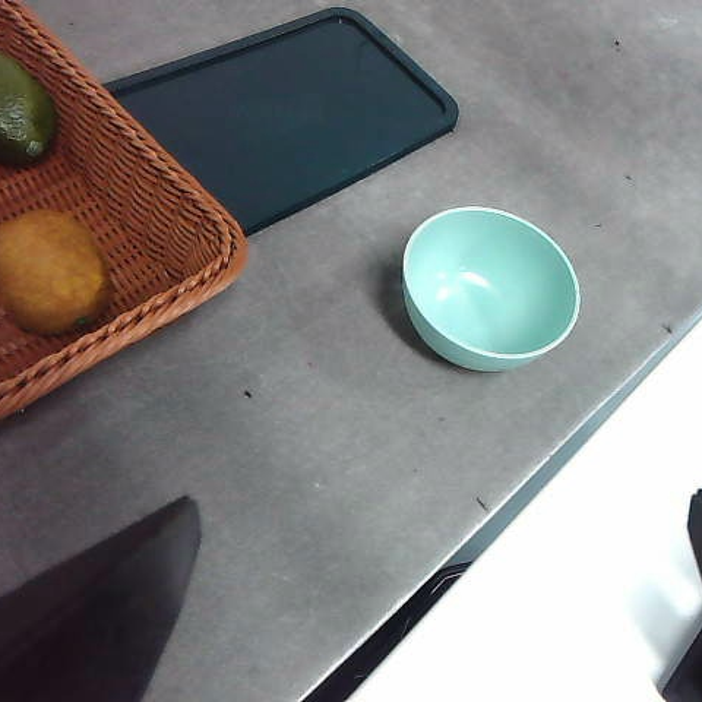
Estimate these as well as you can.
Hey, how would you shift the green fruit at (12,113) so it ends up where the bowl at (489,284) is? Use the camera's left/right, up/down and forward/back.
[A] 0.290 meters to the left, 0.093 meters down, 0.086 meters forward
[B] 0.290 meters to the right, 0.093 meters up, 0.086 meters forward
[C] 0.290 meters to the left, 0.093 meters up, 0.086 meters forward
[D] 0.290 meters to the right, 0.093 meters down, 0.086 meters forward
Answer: D
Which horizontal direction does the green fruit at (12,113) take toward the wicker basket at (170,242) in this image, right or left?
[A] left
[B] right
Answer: B
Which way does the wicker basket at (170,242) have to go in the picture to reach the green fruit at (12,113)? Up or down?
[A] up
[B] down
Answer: A
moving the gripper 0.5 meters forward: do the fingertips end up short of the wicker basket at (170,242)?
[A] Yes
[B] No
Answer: B
